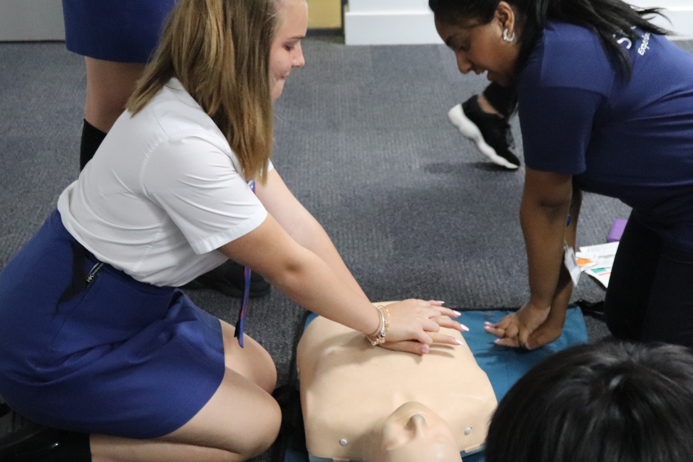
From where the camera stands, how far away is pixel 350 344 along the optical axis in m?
1.73

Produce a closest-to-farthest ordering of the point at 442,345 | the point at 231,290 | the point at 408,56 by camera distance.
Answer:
the point at 442,345 < the point at 231,290 < the point at 408,56

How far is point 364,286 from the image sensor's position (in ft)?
7.28

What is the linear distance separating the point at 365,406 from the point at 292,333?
492 mm

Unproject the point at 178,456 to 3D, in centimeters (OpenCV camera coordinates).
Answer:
(-28, 38, 166)

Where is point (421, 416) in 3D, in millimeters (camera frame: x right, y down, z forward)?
(119, 295, 1540)

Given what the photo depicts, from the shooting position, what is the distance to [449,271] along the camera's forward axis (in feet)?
7.51

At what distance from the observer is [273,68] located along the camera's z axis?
1.46m

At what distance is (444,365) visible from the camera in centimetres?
169

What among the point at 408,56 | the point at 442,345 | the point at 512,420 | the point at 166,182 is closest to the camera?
the point at 512,420

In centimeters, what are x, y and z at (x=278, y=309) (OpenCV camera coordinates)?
(-15, 17, 217)

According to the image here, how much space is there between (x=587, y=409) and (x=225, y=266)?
1569 mm

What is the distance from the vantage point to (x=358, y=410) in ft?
5.31

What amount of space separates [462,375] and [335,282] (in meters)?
0.29

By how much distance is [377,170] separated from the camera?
283 cm

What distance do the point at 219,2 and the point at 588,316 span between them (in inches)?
44.4

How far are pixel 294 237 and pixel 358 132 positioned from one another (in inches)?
52.4

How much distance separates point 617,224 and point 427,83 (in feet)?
4.19

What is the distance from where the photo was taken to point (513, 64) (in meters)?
1.60

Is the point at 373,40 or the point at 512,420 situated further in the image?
the point at 373,40

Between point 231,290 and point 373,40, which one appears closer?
point 231,290

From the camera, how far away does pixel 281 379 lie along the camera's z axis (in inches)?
76.6

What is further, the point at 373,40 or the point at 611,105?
the point at 373,40
